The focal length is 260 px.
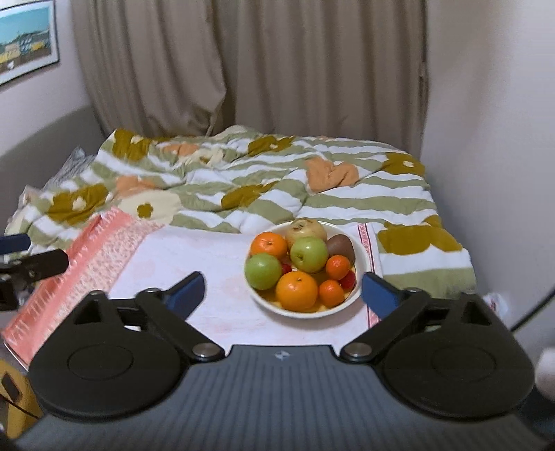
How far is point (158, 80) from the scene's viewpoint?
1271 mm

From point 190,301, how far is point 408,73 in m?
1.51

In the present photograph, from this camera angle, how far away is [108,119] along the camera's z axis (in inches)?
57.17

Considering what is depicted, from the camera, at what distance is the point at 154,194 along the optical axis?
93.7 cm

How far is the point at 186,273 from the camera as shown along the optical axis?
43.2 cm

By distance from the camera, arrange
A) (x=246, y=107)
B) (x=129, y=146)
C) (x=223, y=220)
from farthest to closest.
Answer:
(x=246, y=107)
(x=129, y=146)
(x=223, y=220)

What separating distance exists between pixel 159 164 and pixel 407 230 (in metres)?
1.06

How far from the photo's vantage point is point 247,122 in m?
1.50

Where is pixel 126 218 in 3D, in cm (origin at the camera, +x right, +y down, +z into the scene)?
(-40.5, 1.1, 59.5)

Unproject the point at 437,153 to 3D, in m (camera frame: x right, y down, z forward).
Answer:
(0.758, -0.289, 1.062)

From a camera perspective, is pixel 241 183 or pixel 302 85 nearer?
pixel 241 183

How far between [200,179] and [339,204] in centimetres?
57.4

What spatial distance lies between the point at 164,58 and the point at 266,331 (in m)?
1.50

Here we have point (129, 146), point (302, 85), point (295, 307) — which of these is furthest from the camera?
point (302, 85)

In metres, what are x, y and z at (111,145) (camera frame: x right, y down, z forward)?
(-0.900, -0.362, 1.128)

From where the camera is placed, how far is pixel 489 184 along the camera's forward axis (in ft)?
2.14

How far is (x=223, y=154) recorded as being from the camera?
121.7cm

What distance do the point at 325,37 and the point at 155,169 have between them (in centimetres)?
108.6

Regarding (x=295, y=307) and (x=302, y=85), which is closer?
(x=295, y=307)

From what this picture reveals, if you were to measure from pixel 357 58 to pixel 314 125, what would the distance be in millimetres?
476

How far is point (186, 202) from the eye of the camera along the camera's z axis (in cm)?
91.6

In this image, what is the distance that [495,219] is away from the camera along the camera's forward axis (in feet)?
2.04

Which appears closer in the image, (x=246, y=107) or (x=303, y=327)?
(x=303, y=327)
